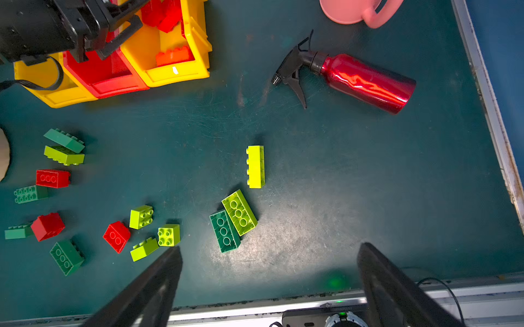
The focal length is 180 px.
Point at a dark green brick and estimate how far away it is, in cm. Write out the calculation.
Location: (224, 232)
Edge pixels: (215, 234), (235, 227)
Span in the image = √((235 - 215)² + (234 - 227)²) = 21 px
Physical span ≈ 3.8 cm
Distance from the camera = focal length · physical span / span in the image = 180 · 3.8 / 21 = 32.6 cm
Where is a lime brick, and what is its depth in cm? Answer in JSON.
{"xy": [239, 212], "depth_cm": 31.6}
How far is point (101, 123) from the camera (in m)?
0.393
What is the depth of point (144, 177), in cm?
37.1
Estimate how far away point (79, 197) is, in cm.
40.5
